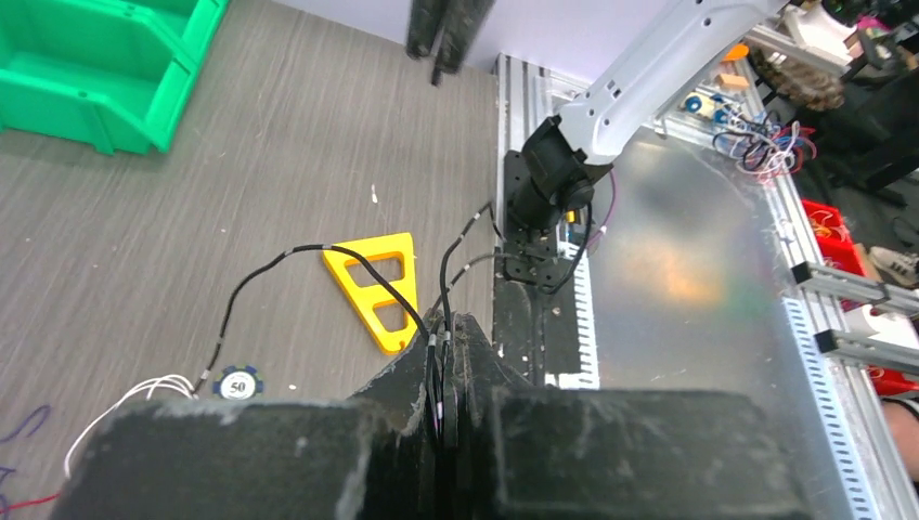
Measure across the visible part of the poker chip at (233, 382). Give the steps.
Physical span ~ 3.9 cm
Edges: (215, 382), (262, 382)
Span in pixels = 262 - 215 = 47 px
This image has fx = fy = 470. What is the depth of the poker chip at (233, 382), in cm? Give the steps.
Depth = focal length * physical span / span in pixels = 470 * 3.9 / 47 = 39.0 cm
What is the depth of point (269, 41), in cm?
60.6
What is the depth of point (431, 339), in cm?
11.4
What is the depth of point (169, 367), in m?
0.394
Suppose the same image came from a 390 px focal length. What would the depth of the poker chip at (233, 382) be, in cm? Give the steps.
Depth = focal length * physical span / span in pixels = 390 * 3.9 / 47 = 32.4 cm
